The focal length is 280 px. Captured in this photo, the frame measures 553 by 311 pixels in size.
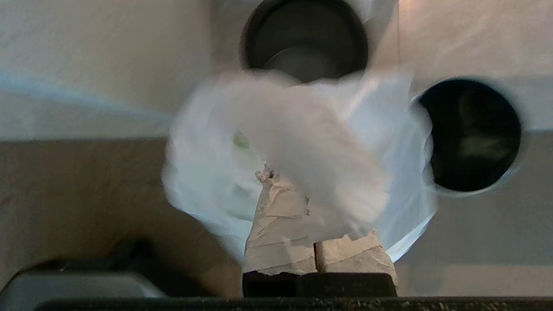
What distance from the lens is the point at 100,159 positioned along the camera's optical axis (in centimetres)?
76.8

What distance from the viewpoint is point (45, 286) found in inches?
21.06

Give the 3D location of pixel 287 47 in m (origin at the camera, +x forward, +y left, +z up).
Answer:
(0.511, -0.021, 0.199)

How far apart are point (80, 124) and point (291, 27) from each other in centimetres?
64.8

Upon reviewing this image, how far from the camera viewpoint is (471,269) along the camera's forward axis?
2.482ft

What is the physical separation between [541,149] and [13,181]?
57.37 inches

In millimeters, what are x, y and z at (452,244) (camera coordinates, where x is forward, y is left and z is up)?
(766, -491, -245)

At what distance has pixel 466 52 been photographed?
29.85 inches

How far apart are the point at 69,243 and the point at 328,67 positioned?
0.828 metres

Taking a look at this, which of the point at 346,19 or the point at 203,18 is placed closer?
the point at 346,19

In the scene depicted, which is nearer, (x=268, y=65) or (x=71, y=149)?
(x=268, y=65)

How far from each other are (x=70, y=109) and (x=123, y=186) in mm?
262

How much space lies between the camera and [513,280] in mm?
749

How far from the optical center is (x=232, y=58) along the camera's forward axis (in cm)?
77.5

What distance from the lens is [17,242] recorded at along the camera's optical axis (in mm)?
774

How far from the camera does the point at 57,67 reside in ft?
2.542

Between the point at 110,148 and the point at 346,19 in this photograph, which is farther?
the point at 110,148
